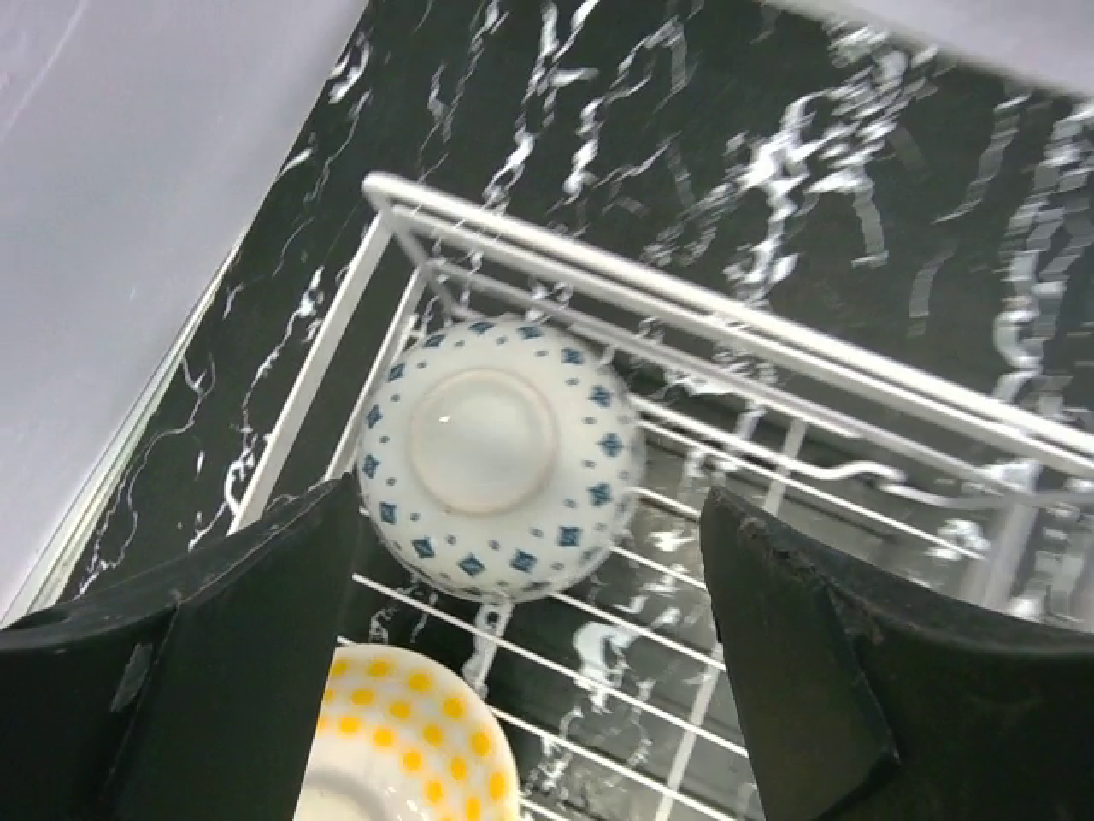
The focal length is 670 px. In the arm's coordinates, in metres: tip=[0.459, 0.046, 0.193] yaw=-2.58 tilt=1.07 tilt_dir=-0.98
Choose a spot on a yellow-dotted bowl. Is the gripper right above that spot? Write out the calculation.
Yellow-dotted bowl: pixel (407, 744)
Going straight down, the gripper lands at: (544, 516)
Error right in the picture ≈ -0.046 m
Error up in the picture ≈ -0.077 m
Picture right, in the arm's axes = (cos(yaw), sin(yaw)) = (cos(-2.58), sin(-2.58)) = (-0.846, -0.533)
Picture up, in the arm's axes = (-sin(yaw), cos(yaw)) = (0.533, -0.846)
Move = error right × picture right + error up × picture up = -0.046 × (-0.846, -0.533) + (-0.077) × (0.533, -0.846) = (-0.002, 0.090) m
Target = tip + move = (0.459, 0.046) + (-0.002, 0.090) = (0.457, 0.136) m
Length of the move = √((-0.002)² + 0.090²) = 0.090 m
Lined up (within 0.02 m)? 0.090 ≥ 0.02, so no
